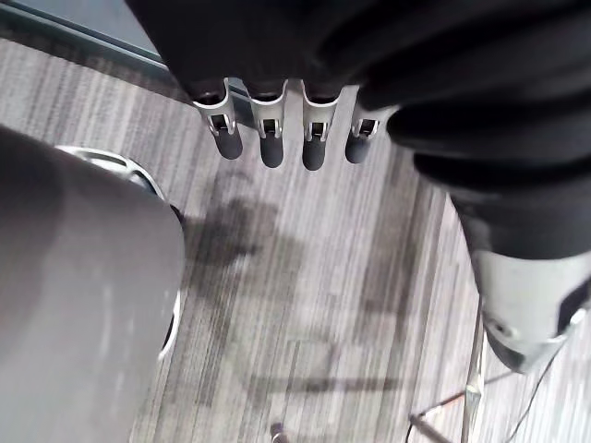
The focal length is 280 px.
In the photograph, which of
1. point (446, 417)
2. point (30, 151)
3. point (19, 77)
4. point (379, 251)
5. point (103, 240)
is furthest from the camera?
point (446, 417)

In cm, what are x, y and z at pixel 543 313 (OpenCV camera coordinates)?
(8.3, 2.9, 9.8)

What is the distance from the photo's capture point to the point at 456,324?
81.0cm

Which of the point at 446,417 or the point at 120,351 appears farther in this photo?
the point at 446,417

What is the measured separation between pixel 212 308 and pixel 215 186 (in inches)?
9.93

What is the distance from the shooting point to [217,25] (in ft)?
0.215

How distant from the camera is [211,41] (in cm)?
7.0

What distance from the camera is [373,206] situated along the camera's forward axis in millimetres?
715

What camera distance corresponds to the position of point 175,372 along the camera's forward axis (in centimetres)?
55.7

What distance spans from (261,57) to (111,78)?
607 millimetres

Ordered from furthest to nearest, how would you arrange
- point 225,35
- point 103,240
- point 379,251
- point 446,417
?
point 446,417 → point 379,251 → point 103,240 → point 225,35

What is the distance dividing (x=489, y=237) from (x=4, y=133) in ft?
0.644

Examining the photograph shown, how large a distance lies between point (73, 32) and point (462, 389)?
1151mm

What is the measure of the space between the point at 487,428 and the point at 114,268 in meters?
1.124

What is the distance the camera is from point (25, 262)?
0.366ft

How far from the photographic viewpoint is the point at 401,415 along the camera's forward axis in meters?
0.743

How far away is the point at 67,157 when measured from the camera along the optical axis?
0.494ft

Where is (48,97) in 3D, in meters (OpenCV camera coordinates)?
(-0.442, -0.231, 0.483)

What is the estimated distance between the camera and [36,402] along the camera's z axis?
117mm

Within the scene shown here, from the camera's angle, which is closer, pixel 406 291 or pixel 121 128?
pixel 121 128

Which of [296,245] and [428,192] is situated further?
[428,192]

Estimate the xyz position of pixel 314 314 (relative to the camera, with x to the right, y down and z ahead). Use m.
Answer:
(0.025, 0.197, 0.658)

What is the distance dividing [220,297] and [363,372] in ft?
1.330
